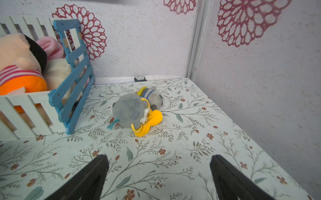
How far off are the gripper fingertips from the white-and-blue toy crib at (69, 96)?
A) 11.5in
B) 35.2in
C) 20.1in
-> A
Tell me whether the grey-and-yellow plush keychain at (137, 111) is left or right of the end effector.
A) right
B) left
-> B
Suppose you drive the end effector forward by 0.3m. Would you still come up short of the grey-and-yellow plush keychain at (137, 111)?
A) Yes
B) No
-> B
